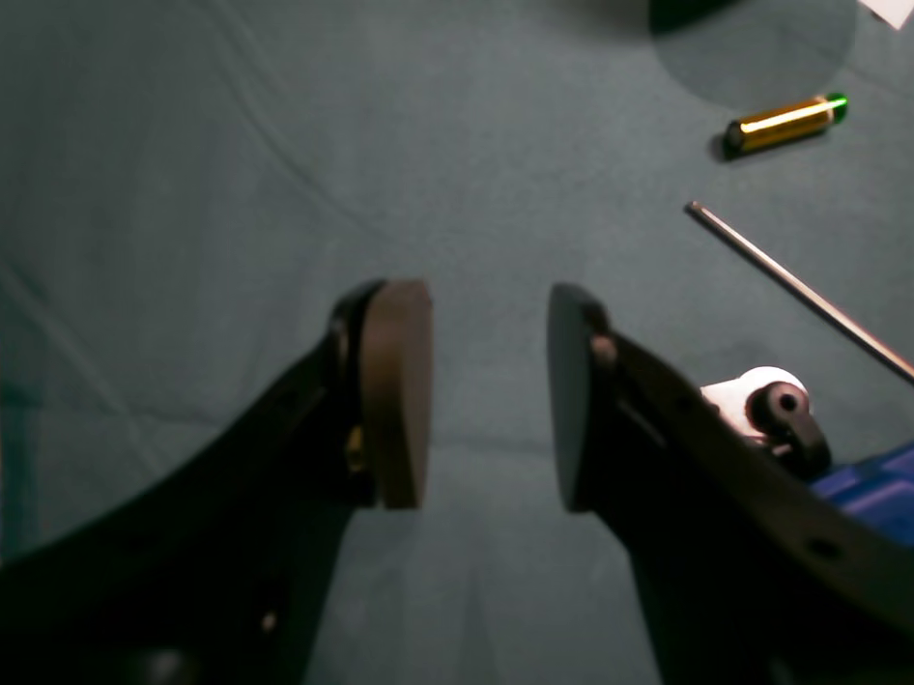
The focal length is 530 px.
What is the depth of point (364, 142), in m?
0.233
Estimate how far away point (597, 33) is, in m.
0.244
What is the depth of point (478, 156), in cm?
23.4
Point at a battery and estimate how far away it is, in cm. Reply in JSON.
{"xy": [782, 124], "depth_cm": 22.8}
